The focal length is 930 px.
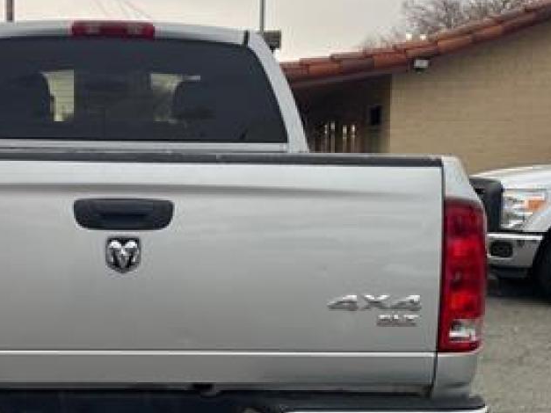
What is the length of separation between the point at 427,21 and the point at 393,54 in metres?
47.2

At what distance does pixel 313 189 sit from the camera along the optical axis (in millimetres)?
2581

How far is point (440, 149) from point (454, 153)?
33 centimetres

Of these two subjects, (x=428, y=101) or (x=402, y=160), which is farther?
(x=428, y=101)

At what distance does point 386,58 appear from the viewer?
1257 cm

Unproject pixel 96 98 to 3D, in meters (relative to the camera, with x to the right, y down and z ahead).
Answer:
(-0.81, -0.49, 4.13)

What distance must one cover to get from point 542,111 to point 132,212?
1136 cm

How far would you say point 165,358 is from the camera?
2523mm

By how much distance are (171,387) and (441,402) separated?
0.76m

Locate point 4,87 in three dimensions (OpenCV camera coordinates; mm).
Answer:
(-1186, -526, 3980)

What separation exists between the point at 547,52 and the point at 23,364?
38.4ft

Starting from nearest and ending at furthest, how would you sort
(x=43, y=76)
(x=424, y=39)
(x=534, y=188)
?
(x=43, y=76), (x=534, y=188), (x=424, y=39)

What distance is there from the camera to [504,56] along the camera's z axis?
42.8 feet

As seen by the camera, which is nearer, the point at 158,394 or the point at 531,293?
the point at 158,394

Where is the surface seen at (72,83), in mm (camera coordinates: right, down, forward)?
(-910, -551, 4104)

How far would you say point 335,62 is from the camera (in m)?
12.8

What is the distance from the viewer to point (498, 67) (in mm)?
13037

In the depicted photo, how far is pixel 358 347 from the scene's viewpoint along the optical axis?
2606 millimetres

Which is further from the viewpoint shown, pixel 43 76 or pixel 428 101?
pixel 428 101

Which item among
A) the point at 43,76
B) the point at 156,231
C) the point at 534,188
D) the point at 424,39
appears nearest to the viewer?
the point at 156,231

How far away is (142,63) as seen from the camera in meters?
4.24

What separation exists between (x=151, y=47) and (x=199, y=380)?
212 centimetres

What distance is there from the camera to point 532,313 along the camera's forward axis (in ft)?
29.5
